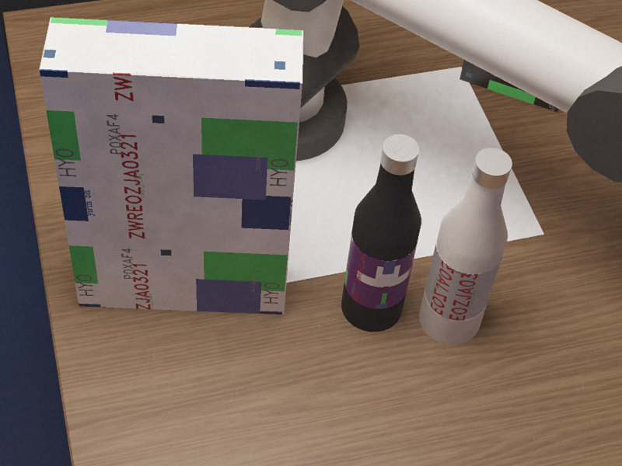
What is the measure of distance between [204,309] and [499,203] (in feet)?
1.02

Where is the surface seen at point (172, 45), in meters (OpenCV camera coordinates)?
(-0.106, -0.143, 0.890)

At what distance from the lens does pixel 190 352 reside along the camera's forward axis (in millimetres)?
1091

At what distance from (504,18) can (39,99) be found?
54.3 centimetres

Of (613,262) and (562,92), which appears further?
(613,262)

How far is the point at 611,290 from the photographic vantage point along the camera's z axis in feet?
3.83

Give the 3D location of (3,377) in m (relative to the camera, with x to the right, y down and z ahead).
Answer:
(-0.557, 0.261, 2.110)

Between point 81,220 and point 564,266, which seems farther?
point 564,266

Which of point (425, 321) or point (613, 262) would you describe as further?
point (613, 262)

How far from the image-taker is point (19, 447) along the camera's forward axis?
6.649ft

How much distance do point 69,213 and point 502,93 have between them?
0.55 meters

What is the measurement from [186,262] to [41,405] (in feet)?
3.69

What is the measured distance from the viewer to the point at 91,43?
88.6 cm

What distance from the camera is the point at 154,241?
3.382 feet

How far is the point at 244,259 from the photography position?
1.05 meters

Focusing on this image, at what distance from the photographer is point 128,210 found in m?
1.00

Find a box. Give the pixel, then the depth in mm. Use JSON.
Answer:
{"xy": [175, 161], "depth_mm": 946}

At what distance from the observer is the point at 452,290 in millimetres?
1049
